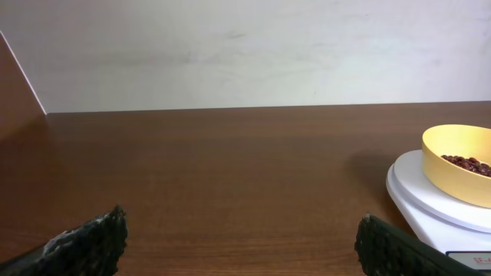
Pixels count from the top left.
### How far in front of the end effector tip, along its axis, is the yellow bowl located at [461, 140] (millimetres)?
Approximately 223 millimetres.

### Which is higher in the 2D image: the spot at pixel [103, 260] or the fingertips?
The fingertips.

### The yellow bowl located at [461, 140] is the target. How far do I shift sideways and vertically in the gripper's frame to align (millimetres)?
Right by 287 millimetres; down by 75 millimetres.

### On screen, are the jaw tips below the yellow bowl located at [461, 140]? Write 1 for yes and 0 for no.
1.

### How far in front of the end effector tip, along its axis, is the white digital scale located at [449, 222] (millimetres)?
Approximately 130 millimetres.

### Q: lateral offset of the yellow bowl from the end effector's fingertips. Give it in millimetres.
Right by 287 millimetres.

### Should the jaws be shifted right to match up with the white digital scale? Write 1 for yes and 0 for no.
1

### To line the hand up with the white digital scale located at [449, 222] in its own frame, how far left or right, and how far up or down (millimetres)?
Right by 222 millimetres; down by 128 millimetres.

